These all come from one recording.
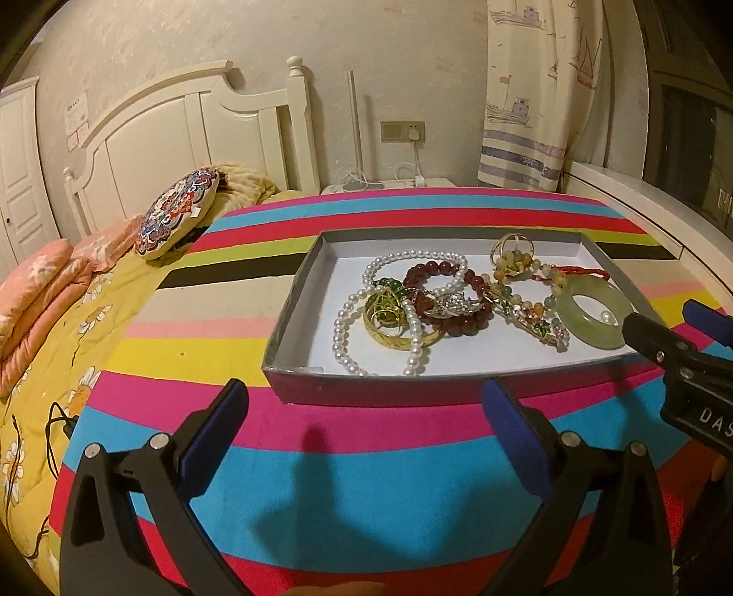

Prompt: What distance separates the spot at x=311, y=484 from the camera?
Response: 11.8 cm

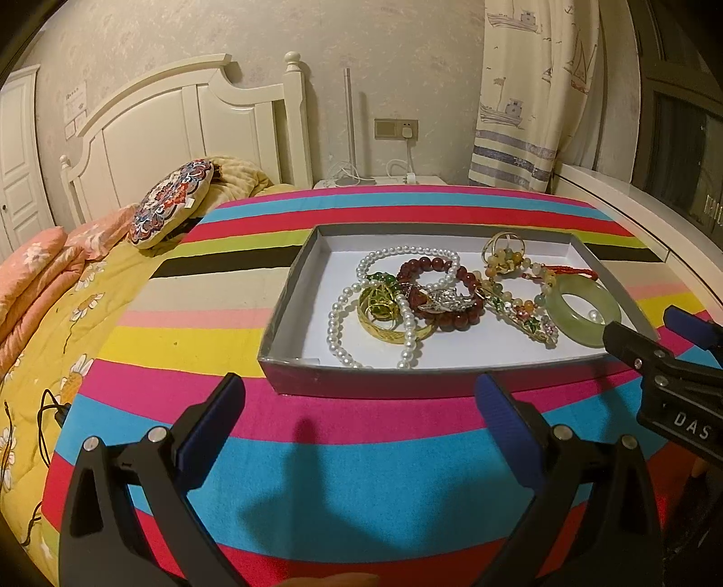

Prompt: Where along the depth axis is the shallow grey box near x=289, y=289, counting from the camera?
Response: 19.2 cm

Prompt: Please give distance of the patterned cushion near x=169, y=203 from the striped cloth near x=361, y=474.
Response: 84.5 cm

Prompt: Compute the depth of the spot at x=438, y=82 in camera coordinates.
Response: 82.9 cm

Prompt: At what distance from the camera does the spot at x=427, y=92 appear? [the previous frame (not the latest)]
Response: 85.5 cm

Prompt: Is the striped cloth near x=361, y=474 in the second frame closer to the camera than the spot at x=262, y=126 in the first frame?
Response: yep

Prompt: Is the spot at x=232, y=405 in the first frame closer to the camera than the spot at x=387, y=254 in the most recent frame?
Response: yep

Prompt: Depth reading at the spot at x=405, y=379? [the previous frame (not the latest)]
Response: 13.1 cm

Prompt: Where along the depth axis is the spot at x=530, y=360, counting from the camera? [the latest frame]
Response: 16.2 cm

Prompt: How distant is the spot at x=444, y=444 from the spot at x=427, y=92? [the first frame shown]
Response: 116.0 cm

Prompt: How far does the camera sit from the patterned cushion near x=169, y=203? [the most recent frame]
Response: 64.1 cm

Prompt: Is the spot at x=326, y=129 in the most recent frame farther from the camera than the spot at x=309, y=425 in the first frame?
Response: yep

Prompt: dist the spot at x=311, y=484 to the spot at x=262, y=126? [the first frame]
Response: 113.9 cm

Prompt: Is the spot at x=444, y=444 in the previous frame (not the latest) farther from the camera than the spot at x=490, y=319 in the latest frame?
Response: nope

